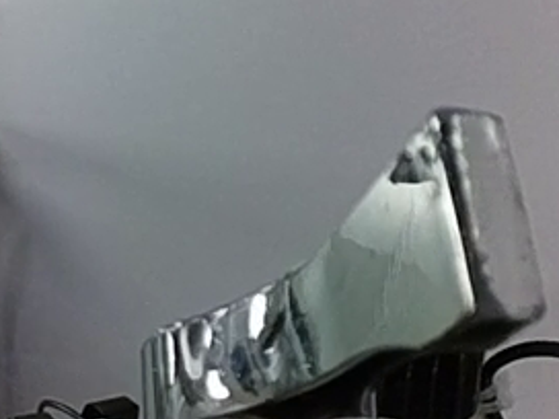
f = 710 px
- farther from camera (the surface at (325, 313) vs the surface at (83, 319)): the surface at (83, 319)
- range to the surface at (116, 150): 68.0 centimetres
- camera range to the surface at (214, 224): 64.1 centimetres
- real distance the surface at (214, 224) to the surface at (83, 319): 17.0 centimetres
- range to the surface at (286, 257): 61.6 centimetres
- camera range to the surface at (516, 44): 56.3 centimetres
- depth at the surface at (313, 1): 62.5 centimetres
